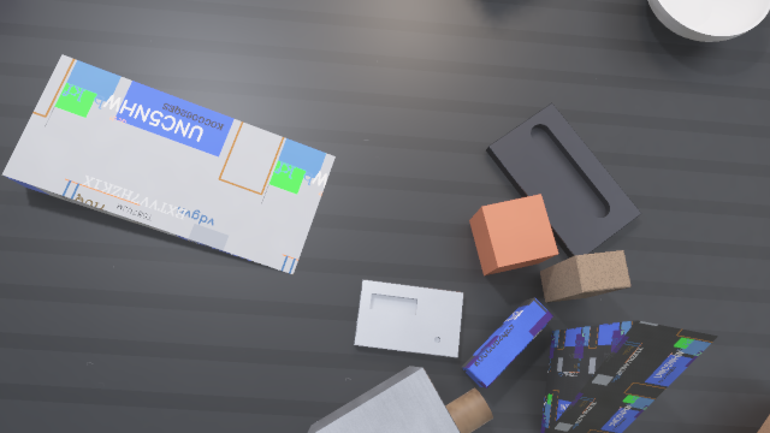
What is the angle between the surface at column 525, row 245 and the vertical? About 90 degrees
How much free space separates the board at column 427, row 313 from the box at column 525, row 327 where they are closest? About 7 millimeters
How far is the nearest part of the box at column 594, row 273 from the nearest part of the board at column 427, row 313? About 60 millimeters
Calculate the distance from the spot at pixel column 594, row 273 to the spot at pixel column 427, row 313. About 117 millimeters
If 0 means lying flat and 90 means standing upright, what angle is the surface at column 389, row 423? About 0 degrees
